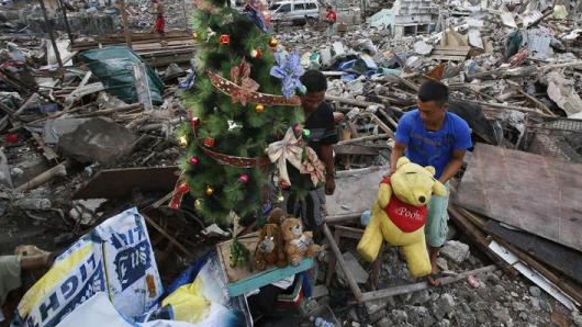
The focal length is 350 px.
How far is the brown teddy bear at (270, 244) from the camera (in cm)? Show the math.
Opposite edges: (269, 223), (269, 268)
Physical size: about 33.0 cm
Size in the image = 268 - 223 = 45 px
Distance = focal length * physical size / size in the image = 350 * 33.0 / 45 = 256.7 cm
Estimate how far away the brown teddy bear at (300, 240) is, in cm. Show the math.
Opposite edges: (287, 216), (305, 258)
Physical size: about 32.8 cm
Size in the image = sqrt((305 - 287)^2 + (258 - 216)^2) = 46 px
Distance = focal length * physical size / size in the image = 350 * 32.8 / 46 = 249.6 cm
